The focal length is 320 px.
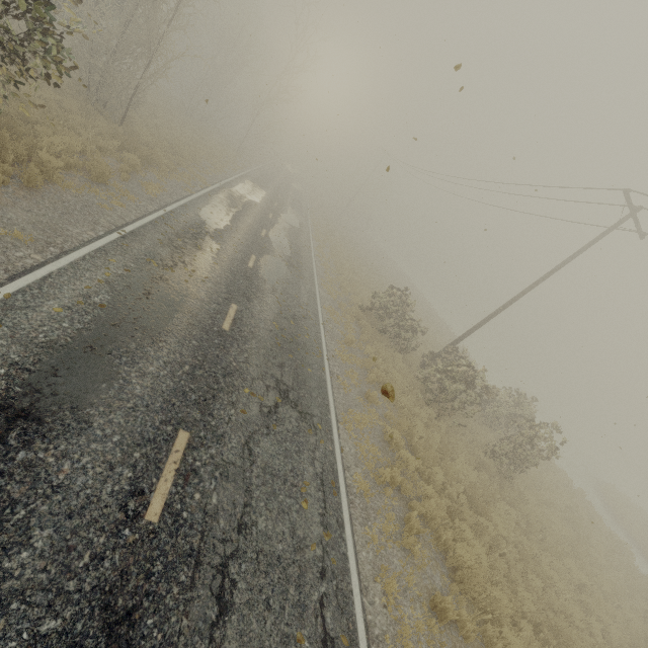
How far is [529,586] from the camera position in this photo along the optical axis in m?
9.09

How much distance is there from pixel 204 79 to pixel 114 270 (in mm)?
33217

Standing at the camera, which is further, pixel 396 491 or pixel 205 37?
pixel 205 37

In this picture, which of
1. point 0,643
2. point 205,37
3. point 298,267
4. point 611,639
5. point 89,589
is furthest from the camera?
point 205,37

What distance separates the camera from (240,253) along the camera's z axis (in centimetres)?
1334

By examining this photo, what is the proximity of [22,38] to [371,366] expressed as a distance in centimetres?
1293

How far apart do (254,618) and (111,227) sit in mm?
9755

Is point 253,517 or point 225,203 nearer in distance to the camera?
point 253,517

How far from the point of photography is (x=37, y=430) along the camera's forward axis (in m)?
4.21

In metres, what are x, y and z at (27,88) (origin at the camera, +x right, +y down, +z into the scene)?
(-11.38, -9.05, 12.45)

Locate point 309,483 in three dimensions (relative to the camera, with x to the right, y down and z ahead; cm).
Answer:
(-29, 320, 650)

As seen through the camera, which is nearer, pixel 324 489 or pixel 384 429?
pixel 324 489

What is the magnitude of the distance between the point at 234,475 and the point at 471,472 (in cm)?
982

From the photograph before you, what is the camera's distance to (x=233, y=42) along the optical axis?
100 feet

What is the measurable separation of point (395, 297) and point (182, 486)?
15.0m

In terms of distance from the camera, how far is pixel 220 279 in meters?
10.5

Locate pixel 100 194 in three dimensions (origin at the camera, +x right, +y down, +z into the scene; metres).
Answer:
(-6.99, -4.04, 10.15)

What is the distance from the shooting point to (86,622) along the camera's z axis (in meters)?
3.22

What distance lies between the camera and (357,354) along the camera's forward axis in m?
14.0

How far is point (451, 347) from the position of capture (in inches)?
654

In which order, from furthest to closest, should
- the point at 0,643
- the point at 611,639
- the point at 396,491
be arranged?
the point at 611,639, the point at 396,491, the point at 0,643

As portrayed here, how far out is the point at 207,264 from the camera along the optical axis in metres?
10.7
